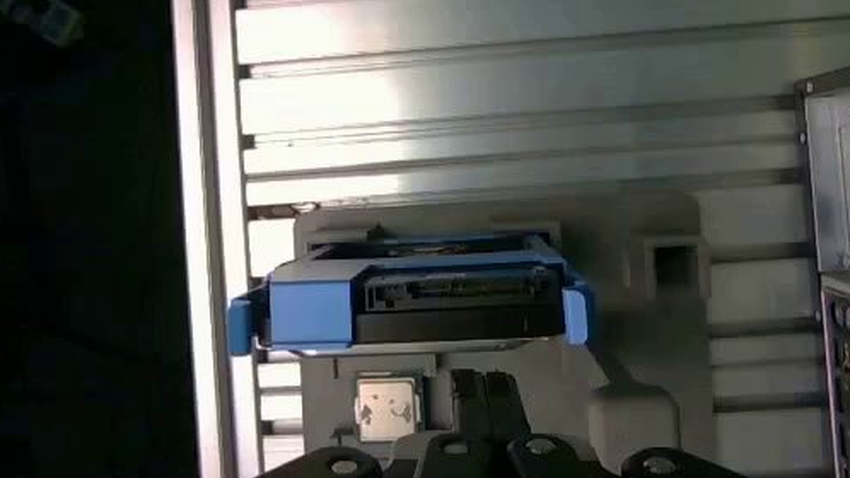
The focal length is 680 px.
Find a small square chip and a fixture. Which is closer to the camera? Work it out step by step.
Small square chip: at (384, 408), depth ≈ 34.9 cm
Fixture: at (644, 405), depth ≈ 22.0 cm
Comparison: 22.0 < 34.9
Closer: fixture
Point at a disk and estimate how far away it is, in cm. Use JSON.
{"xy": [407, 306], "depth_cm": 21.5}
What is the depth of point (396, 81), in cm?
37.5
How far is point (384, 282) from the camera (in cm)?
21.7
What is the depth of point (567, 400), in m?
0.357
